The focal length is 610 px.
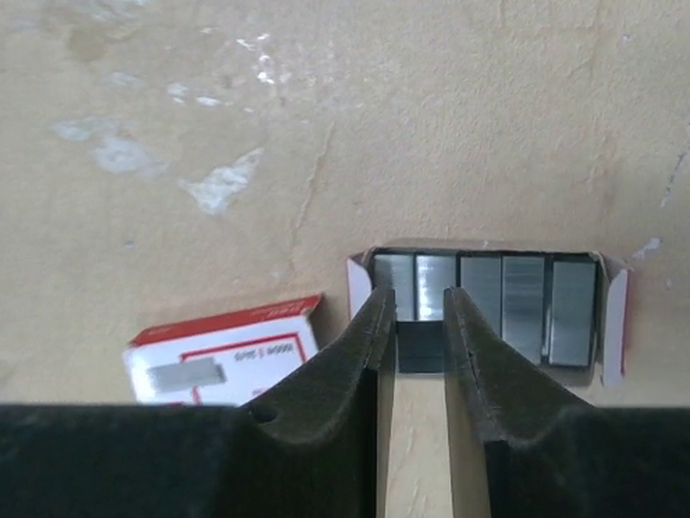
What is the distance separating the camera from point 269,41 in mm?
186

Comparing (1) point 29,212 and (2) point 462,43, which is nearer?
(2) point 462,43

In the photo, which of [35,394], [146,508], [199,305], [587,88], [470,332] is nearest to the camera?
[146,508]

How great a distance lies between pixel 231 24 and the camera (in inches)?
7.41

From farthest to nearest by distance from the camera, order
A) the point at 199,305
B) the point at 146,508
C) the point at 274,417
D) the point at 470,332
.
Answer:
the point at 199,305 > the point at 470,332 > the point at 274,417 > the point at 146,508

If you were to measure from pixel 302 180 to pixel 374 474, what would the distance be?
0.124 metres

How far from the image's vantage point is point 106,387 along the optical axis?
0.239m

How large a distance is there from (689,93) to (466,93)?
6.3 cm

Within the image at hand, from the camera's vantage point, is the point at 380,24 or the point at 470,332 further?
the point at 380,24

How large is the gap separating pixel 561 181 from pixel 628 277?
0.036 metres

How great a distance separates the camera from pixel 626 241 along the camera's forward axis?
172 millimetres

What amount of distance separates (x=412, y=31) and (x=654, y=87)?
0.233ft

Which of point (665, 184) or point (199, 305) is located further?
point (199, 305)

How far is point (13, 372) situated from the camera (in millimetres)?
249

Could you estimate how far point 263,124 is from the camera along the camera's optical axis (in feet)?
0.636

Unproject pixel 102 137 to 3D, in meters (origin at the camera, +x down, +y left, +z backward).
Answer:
(-0.041, 0.079, -0.211)

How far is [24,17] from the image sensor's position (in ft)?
0.678

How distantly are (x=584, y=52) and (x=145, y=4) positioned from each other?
0.441 feet

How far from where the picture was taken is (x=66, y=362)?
240 millimetres

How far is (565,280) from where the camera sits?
0.175 meters

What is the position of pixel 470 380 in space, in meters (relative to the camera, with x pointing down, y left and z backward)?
(0.018, -0.018, -0.087)

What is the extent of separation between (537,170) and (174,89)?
4.61 inches

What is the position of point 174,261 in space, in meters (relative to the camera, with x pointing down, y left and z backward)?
(0.001, 0.057, -0.216)
